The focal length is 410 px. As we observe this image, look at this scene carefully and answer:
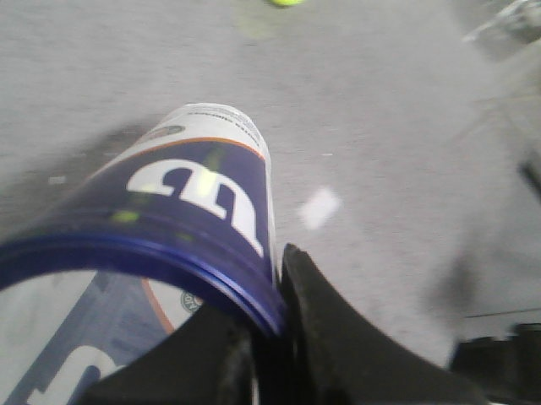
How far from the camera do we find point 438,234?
513 millimetres

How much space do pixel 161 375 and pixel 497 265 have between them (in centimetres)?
60.1

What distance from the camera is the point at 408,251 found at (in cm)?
46.9

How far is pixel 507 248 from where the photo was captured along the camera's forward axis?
1.957 ft

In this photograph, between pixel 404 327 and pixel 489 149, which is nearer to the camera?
pixel 404 327

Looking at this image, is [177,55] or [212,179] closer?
[212,179]

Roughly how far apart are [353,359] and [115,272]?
48 millimetres

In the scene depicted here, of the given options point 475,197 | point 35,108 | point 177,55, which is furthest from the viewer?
point 475,197

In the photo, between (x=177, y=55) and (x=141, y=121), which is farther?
(x=177, y=55)

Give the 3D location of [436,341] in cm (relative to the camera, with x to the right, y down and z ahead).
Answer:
(17.5, 16.7, 44.1)

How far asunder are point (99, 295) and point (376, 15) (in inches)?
23.91

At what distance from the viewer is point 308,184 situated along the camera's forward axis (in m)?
0.420

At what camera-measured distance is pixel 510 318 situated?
0.537 metres

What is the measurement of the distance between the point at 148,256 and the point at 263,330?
2.8 cm

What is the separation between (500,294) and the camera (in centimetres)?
54.0

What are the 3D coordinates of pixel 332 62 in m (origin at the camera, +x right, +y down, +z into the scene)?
(0.077, -0.153, 0.520)

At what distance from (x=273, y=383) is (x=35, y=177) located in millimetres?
251

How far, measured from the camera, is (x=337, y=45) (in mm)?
541

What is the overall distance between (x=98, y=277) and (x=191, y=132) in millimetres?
61

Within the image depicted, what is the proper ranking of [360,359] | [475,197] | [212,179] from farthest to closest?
[475,197], [212,179], [360,359]

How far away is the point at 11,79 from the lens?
293 millimetres

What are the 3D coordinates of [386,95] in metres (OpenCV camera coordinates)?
(0.156, -0.119, 0.563)

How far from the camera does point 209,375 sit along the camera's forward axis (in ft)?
0.200
